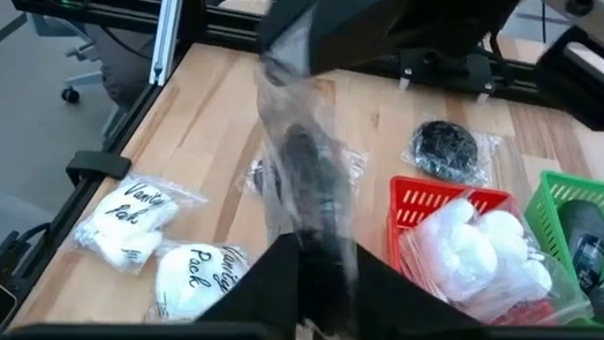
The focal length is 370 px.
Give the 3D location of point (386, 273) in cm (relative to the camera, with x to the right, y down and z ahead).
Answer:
(1.8, 2.2, 7.9)

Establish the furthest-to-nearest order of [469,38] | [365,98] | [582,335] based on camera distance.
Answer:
[365,98] > [469,38] > [582,335]

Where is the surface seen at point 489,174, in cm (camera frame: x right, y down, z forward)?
(21.2, 0.6, 44.0)

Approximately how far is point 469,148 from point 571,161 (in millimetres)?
130

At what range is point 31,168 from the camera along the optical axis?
4.444ft

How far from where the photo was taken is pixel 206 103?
1.519ft

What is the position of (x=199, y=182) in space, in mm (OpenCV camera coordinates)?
(-106, 13, 383)

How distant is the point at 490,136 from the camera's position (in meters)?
0.485

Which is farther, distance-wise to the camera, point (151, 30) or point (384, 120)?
point (151, 30)

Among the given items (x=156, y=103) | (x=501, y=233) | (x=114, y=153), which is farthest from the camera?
(x=156, y=103)

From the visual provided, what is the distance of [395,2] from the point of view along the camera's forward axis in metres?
0.090

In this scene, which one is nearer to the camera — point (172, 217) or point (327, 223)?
point (327, 223)

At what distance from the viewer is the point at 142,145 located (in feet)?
1.330

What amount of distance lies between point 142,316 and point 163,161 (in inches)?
6.55

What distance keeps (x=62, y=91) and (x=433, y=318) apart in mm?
1903

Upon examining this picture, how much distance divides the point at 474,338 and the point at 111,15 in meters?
0.634

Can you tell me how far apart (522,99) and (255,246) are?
43.0 cm

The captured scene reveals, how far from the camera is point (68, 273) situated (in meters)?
0.302

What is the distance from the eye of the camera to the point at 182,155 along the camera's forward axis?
40.4 cm

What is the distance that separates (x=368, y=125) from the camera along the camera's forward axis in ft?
1.545

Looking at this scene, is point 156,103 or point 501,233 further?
point 156,103

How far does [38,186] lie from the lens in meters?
1.310

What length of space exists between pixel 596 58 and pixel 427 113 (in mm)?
373
